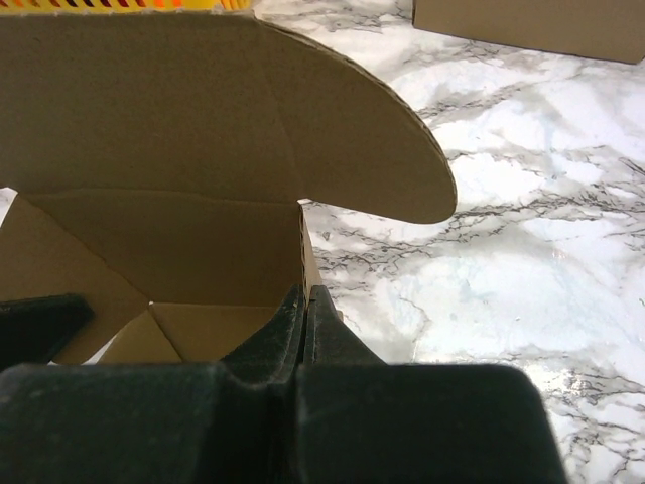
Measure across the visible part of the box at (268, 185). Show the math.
True size ≈ 14.5 cm
Opposite edges: (16, 190), (453, 182)
Size in the image = √((453 − 16)² + (190 − 182)²) = 437 px
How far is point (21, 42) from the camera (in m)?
0.09
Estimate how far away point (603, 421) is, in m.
0.22
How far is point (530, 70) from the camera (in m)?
0.31
